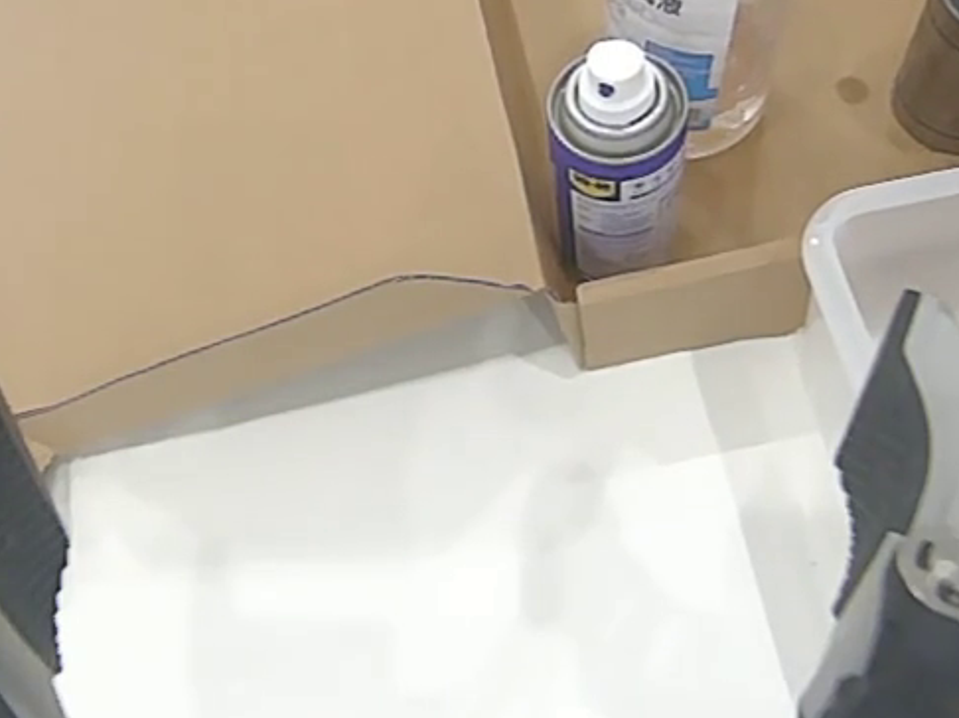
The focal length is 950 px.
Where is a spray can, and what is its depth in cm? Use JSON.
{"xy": [614, 107], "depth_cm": 28.2}
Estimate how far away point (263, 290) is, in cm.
34.7
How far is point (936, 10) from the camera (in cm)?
32.7
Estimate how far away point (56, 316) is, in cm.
38.7
